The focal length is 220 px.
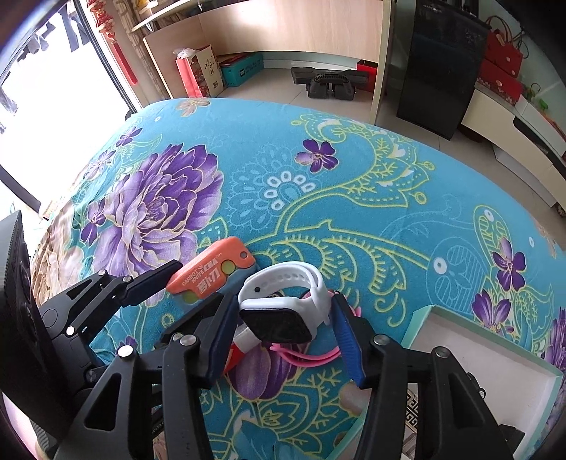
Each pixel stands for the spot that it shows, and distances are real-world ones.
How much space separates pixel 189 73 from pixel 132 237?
48.06 inches

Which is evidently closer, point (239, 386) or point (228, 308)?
point (228, 308)

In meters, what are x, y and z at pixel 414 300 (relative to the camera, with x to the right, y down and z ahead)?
(0.104, 0.045, 0.144)

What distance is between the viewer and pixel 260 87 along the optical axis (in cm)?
107.1

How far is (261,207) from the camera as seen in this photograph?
191 mm

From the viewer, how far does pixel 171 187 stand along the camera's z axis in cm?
22.3

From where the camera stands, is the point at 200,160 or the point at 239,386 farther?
the point at 200,160

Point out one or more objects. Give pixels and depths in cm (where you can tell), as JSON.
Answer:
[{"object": "white smartwatch", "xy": [283, 308], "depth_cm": 9.8}, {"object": "pink band", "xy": [311, 359]}, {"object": "gold patterned bar", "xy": [416, 400]}]

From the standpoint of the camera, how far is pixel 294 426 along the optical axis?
11.8 cm

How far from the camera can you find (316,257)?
169 millimetres

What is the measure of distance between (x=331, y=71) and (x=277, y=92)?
0.338m

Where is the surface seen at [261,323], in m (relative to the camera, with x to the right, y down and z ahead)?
(-0.011, 0.043, 0.109)

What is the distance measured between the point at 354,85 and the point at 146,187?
1070 millimetres

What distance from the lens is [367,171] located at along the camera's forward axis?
0.190m

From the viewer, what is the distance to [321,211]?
0.596 ft

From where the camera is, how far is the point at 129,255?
19.3cm

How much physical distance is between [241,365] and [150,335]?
0.292ft

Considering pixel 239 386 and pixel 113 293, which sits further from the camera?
pixel 239 386
